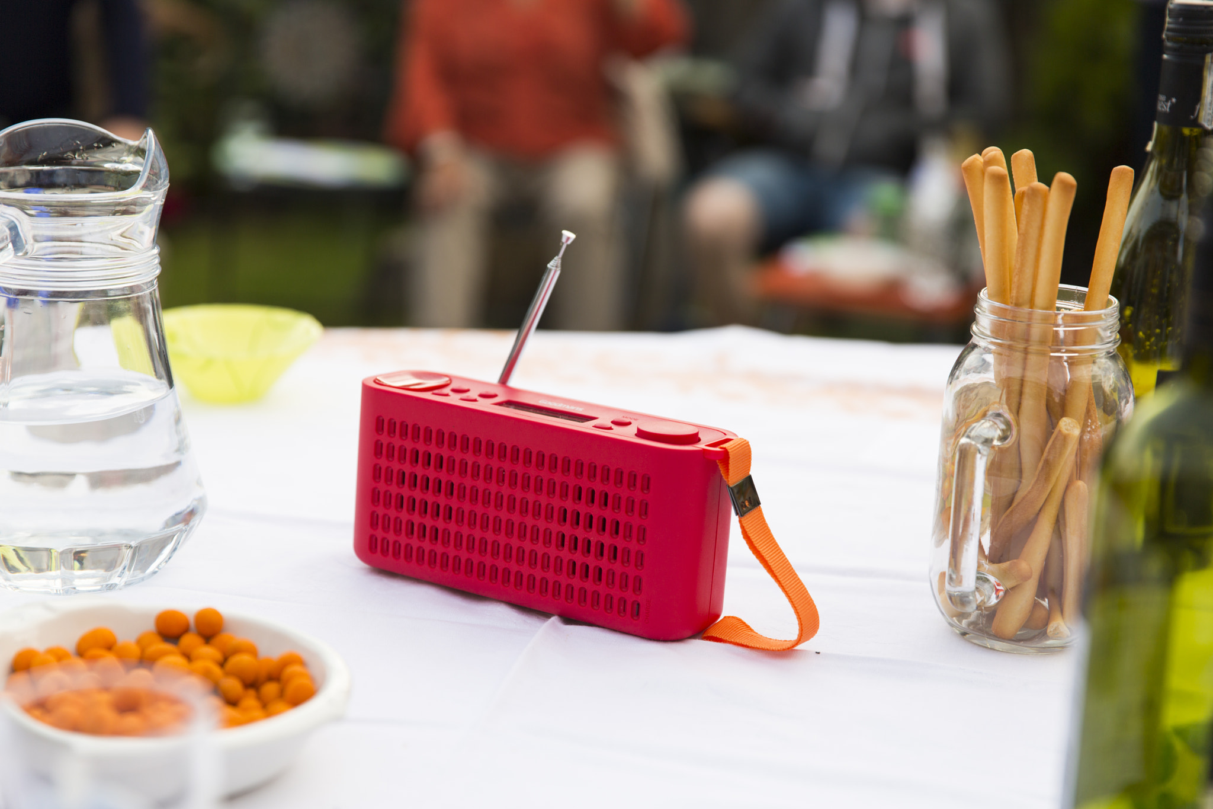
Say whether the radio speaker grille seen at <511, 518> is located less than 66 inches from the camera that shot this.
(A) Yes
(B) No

(A)

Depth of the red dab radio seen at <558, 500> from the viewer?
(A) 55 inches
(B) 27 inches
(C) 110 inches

(B)

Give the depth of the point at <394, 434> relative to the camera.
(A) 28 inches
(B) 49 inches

(A)

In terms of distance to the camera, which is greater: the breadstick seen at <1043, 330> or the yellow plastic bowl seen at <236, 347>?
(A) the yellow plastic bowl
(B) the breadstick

(A)

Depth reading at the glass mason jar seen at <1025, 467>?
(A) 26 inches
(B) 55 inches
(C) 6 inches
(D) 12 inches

(A)

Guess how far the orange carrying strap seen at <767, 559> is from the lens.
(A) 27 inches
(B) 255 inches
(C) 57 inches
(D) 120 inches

(A)

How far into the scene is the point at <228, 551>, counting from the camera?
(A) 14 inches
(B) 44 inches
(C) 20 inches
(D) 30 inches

(D)

